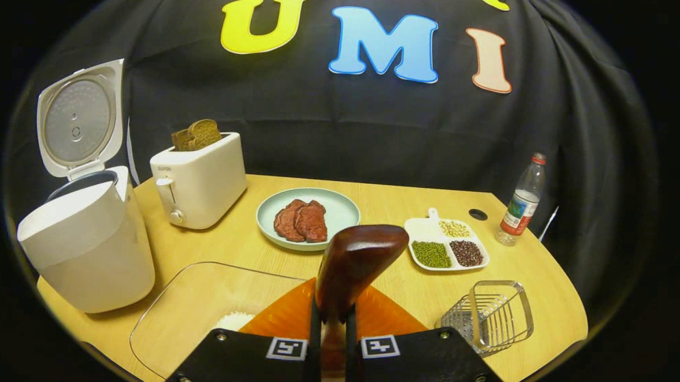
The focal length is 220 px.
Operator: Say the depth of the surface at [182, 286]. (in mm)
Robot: ~239 millimetres
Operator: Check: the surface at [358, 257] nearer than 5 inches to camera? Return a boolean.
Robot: true
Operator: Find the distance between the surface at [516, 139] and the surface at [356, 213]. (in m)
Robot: ~0.719 metres
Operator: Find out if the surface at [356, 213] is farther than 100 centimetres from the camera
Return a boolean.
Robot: false
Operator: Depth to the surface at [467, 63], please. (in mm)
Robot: ~524 millimetres
